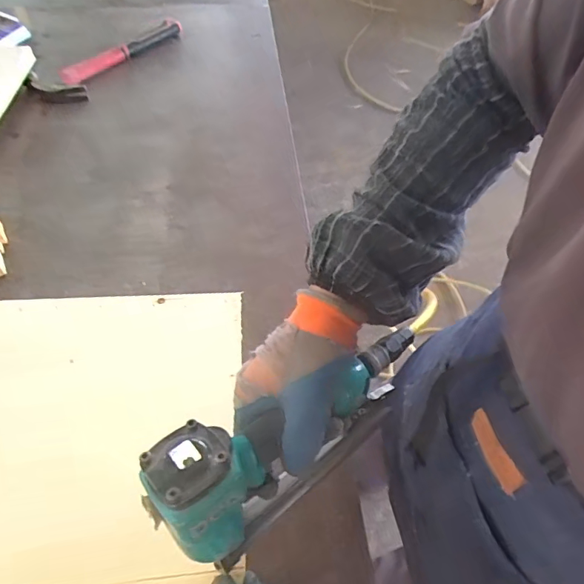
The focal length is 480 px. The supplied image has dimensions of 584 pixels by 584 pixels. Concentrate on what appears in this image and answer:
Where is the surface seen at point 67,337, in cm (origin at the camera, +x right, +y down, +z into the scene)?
(-25.8, 5.2, 55.6)

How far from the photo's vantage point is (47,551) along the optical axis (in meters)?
0.435

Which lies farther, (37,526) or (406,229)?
(37,526)

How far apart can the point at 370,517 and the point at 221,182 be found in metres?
0.894

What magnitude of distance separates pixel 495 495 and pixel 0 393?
1.614ft

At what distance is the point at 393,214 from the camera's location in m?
0.378

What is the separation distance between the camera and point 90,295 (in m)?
0.594

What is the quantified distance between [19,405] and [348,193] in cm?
162.0

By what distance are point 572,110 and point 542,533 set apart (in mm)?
281

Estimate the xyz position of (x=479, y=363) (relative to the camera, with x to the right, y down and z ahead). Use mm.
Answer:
(146, 55, 375)

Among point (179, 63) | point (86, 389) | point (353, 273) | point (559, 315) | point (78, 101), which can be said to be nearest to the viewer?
point (559, 315)

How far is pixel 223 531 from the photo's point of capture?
33.2 centimetres

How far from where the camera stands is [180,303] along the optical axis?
581mm

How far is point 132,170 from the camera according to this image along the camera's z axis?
75.3 cm

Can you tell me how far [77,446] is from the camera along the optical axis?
0.499 metres

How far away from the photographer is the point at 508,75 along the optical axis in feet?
1.149

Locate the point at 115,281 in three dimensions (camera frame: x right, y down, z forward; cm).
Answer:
(-22.8, -1.4, 62.4)

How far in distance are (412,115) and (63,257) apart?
47.9 cm

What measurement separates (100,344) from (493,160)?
0.449m

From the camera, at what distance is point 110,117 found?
85.0 centimetres

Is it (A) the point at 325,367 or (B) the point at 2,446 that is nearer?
(A) the point at 325,367

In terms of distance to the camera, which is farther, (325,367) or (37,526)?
(37,526)

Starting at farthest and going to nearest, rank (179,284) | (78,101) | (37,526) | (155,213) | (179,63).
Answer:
1. (179,63)
2. (78,101)
3. (155,213)
4. (179,284)
5. (37,526)
